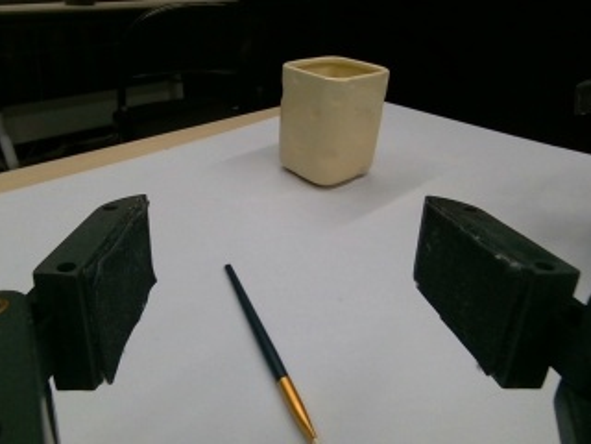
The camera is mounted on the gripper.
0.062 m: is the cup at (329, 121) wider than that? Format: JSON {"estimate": true}
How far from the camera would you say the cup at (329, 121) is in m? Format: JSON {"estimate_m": 0.365}
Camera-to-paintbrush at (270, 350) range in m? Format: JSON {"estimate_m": 0.228}
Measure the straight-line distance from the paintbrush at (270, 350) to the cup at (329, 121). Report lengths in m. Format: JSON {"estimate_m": 0.222}
